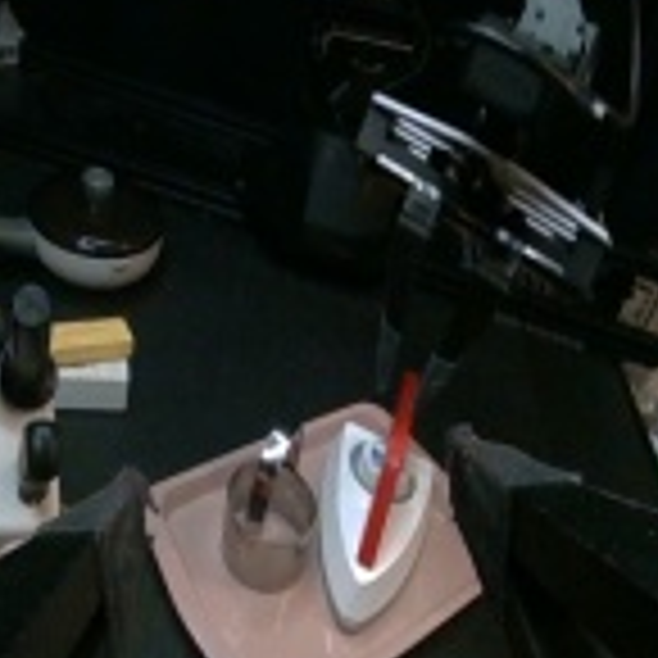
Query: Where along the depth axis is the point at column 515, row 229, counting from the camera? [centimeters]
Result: Maybe 36.2 cm.
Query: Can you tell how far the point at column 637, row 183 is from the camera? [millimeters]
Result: Roughly 852 mm.
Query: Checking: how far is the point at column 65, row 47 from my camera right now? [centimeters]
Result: I'd estimate 87.6 cm.
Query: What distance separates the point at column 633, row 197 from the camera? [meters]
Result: I'd say 0.857 m.
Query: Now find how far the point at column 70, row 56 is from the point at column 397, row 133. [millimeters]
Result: roughly 655 mm
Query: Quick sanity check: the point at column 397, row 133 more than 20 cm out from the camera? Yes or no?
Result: yes
